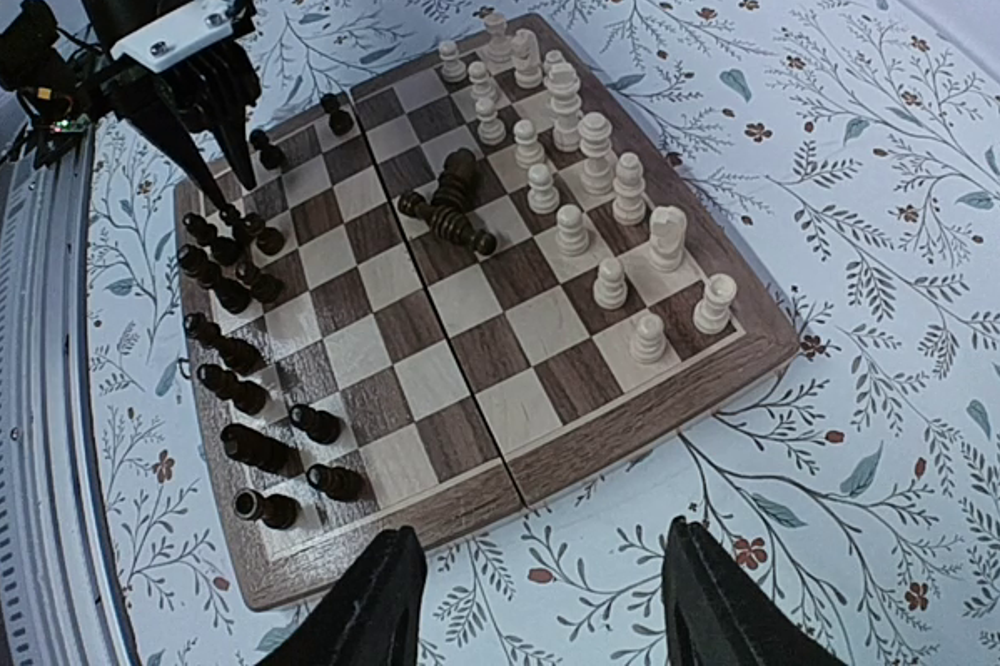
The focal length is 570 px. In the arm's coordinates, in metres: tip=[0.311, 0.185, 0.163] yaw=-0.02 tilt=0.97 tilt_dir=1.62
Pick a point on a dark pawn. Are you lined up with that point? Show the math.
Dark pawn: pixel (274, 508)
Going straight down, the gripper lands at: (579, 558)
Error right in the image ≈ -0.129 m
Error up in the image ≈ 0.016 m
Image right, in the arm's axes = (cos(yaw), sin(yaw)) = (cos(-0.02), sin(-0.02)) = (1.000, -0.020)
Image up, in the arm's axes = (-sin(yaw), cos(yaw)) = (0.020, 1.000)
Move = error right × image right + error up × image up = -0.129 × (1.000, -0.020) + 0.016 × (0.020, 1.000) = (-0.129, 0.019) m
Target = tip + move = (0.311, 0.185) + (-0.129, 0.019) = (0.182, 0.204) m
Length of the move = √((-0.129)² + 0.019²) = 0.130 m
Lined up (within 0.02 m)? 0.130 ≥ 0.02, so no
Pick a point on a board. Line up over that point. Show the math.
Board: pixel (474, 373)
Going straight down, the gripper lands at: (579, 558)
Error right in the image ≈ -0.042 m
Error up in the image ≈ 0.083 m
Image right, in the arm's axes = (cos(yaw), sin(yaw)) = (cos(-0.02), sin(-0.02)) = (1.000, -0.020)
Image up, in the arm's axes = (-sin(yaw), cos(yaw)) = (0.020, 1.000)
Move = error right × image right + error up × image up = -0.042 × (1.000, -0.020) + 0.083 × (0.020, 1.000) = (-0.040, 0.084) m
Target = tip + move = (0.311, 0.185) + (-0.040, 0.084) = (0.271, 0.269) m
Length of the move = √((-0.040)² + 0.084²) = 0.093 m
Lined up before moving (within 0.02 m)? 0.093 ≥ 0.02, so no
